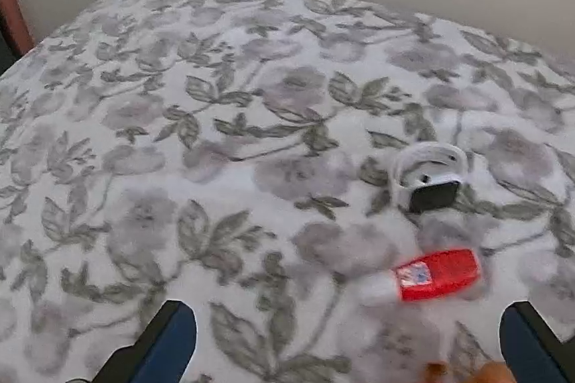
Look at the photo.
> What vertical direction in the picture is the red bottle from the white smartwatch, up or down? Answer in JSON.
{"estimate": "down"}
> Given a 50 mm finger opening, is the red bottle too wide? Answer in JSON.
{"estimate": false}
